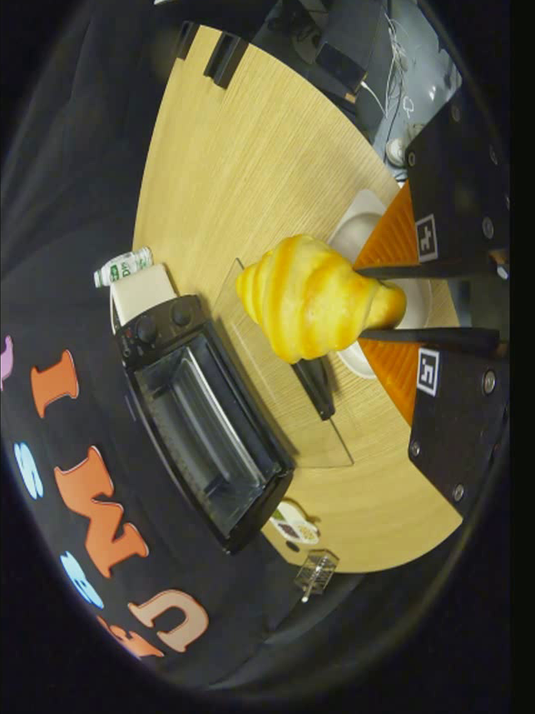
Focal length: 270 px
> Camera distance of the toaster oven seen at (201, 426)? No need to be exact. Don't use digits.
Four hundred eighty-six millimetres
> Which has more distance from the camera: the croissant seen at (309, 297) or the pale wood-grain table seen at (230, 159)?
The pale wood-grain table
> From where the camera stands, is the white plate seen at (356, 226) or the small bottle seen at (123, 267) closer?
The white plate
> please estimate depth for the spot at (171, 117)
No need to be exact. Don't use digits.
Three hundred millimetres
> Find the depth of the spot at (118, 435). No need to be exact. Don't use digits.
Six hundred ninety millimetres
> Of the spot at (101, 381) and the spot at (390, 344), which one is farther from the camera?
The spot at (101, 381)
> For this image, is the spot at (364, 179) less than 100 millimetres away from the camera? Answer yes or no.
No
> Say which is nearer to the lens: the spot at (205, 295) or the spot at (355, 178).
The spot at (355, 178)
